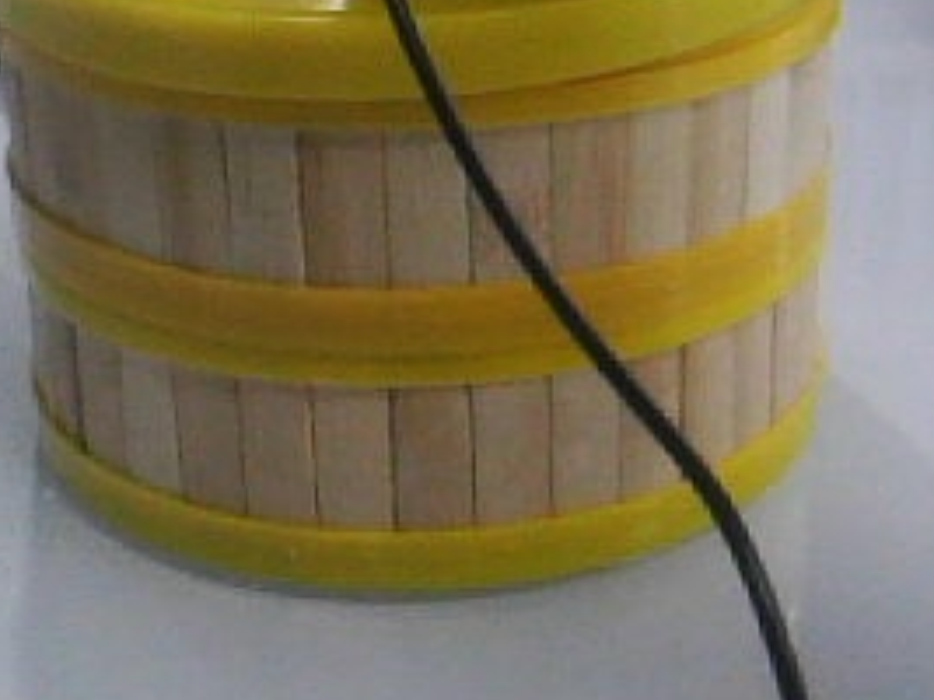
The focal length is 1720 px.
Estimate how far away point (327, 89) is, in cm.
34.9
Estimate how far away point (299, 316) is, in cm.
37.4
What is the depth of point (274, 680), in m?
0.378
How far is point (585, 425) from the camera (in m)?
0.393
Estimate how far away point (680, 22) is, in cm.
36.3
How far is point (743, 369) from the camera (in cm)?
41.8
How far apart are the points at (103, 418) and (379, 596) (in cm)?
8.1
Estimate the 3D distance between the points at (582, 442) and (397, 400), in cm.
4.4
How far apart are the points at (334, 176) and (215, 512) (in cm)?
9.1
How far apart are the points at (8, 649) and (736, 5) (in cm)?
21.6
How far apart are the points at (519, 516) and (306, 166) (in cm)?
9.6
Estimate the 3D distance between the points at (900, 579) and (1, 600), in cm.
21.4
